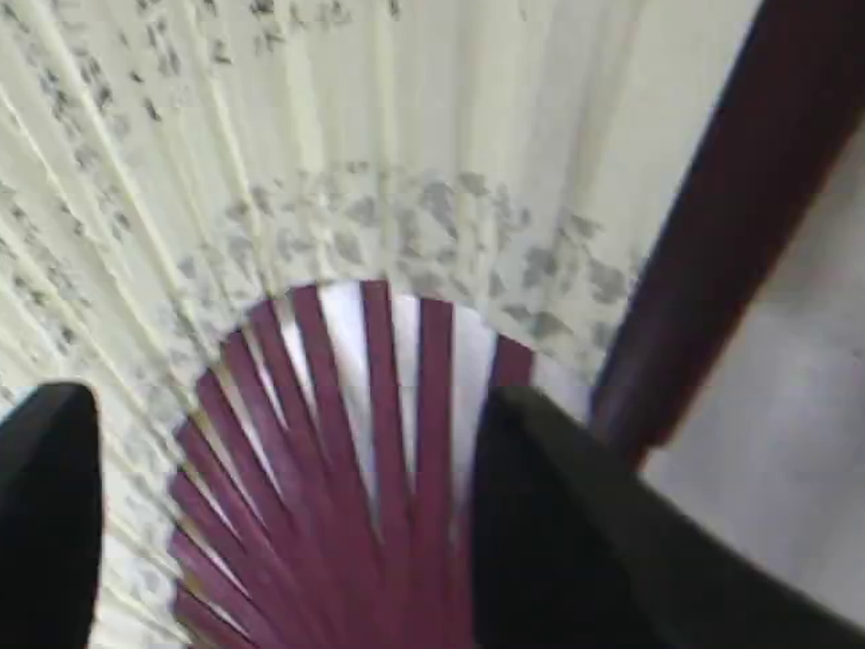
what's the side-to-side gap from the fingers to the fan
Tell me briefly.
6mm right or so.
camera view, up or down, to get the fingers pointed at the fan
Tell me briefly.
Up, toward the fan.
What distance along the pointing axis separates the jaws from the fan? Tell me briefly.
132mm more.
